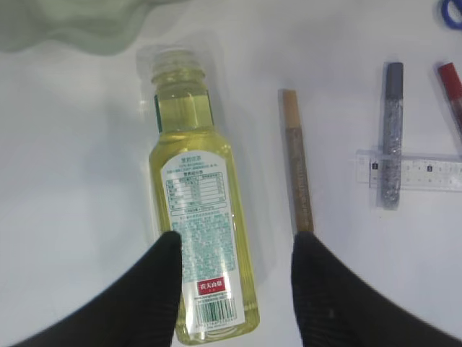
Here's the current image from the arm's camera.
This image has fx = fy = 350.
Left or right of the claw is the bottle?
left
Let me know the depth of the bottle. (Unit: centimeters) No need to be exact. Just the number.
23
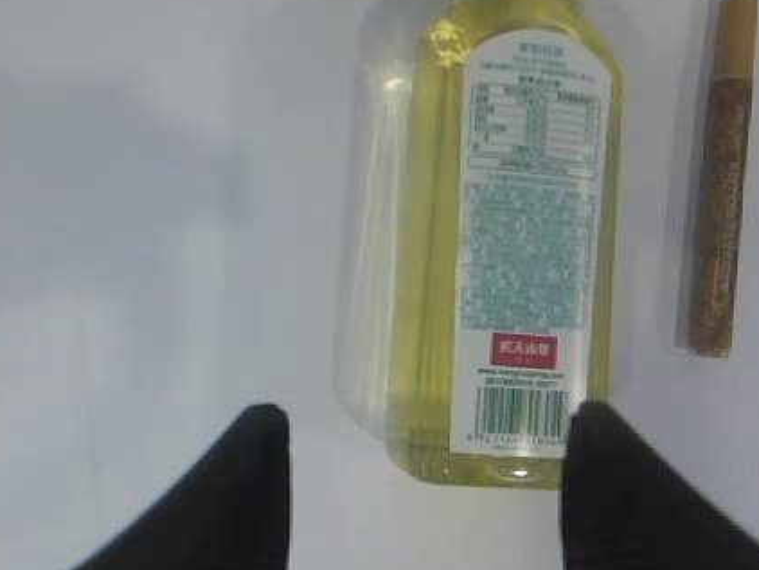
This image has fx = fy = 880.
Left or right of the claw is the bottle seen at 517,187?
right
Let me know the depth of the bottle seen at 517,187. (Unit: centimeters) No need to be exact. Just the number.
24
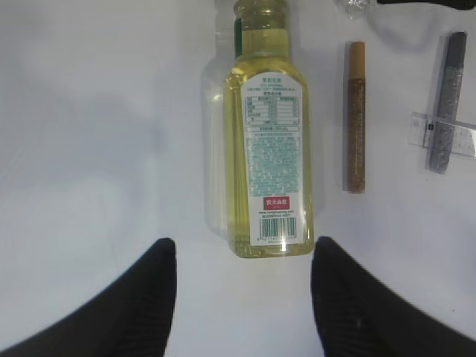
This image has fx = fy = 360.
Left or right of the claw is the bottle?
right
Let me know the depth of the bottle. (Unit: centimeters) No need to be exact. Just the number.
25
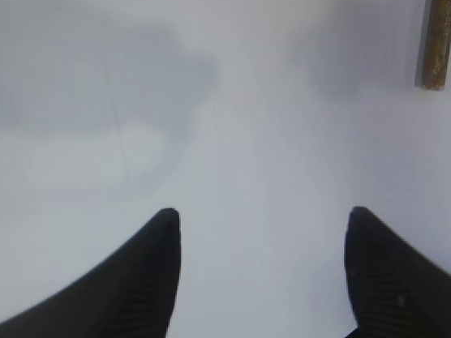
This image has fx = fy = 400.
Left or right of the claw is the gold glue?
right
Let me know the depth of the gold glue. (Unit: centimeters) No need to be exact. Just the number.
26
